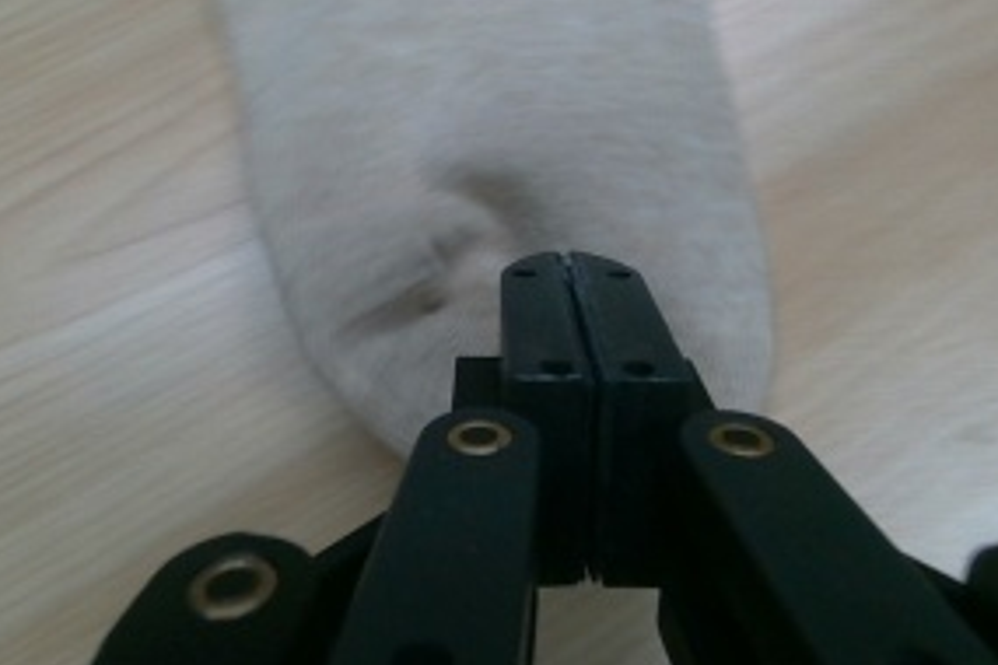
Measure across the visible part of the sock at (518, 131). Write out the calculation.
Actual span ~ 8.2 cm
Edge pixels: (248, 161), (728, 108)
Span in pixels = sqrt((728 - 248)**2 + (161 - 108)**2) = 483 px
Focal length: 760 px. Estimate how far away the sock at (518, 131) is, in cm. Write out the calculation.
Distance = focal length * actual span / span in pixels = 760 * 8.2 / 483 = 12.9 cm
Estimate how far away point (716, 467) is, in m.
0.066
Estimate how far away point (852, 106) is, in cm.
13.3
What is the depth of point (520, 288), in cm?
9.2
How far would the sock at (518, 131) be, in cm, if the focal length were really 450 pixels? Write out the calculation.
Distance = focal length * actual span / span in pixels = 450 * 8.2 / 483 = 7.6 cm
